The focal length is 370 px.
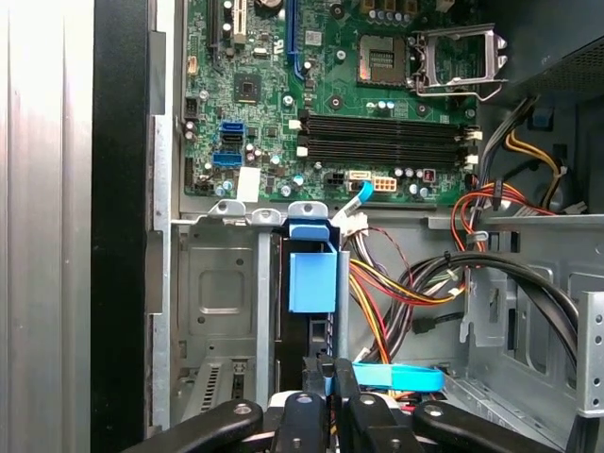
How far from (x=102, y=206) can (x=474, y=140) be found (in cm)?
29.4

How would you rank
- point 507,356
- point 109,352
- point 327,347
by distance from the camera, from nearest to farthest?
point 109,352
point 327,347
point 507,356

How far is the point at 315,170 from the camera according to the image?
30.6 cm

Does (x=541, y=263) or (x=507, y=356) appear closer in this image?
(x=541, y=263)

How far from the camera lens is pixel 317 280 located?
166 mm

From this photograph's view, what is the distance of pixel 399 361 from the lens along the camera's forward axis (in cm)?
33.6

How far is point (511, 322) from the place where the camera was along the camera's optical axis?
33.8 cm

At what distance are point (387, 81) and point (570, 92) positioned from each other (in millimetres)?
154

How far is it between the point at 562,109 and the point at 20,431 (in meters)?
0.55

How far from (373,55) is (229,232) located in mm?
192

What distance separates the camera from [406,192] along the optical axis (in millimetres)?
321

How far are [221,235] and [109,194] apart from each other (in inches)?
6.97

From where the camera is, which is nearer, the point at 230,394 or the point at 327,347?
the point at 327,347

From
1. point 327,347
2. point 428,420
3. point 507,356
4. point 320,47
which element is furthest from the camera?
point 320,47

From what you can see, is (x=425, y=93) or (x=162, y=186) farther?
(x=425, y=93)

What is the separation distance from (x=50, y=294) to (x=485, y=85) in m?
0.40

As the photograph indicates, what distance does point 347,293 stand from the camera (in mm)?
178

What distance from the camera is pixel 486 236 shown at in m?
0.29

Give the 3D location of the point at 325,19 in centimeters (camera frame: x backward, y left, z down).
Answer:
(-30.9, -1.9, -17.7)

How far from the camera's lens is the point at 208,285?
0.31m

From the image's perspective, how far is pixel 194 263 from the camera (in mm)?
312

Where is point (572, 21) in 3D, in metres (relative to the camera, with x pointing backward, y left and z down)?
(-0.239, -0.175, -0.136)

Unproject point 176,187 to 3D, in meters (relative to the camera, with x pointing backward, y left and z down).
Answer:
(-0.280, 0.095, -0.033)
